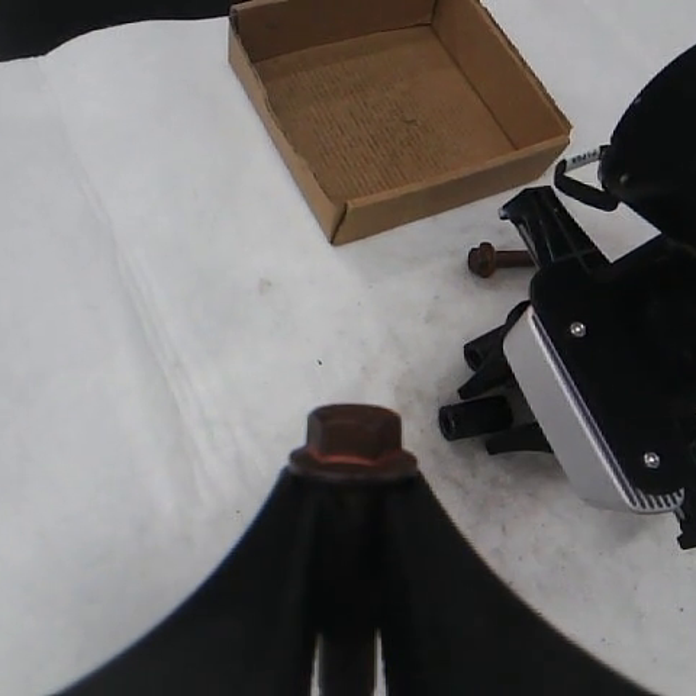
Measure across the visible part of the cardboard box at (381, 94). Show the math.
Actual size ≈ 16.6 cm
Edge pixels: (268, 133), (516, 49)
Apparent size = √((516 − 268)² + (133 − 49)²) = 262 px
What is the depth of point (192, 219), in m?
0.395
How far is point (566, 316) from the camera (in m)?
0.228
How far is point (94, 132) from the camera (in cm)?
40.9
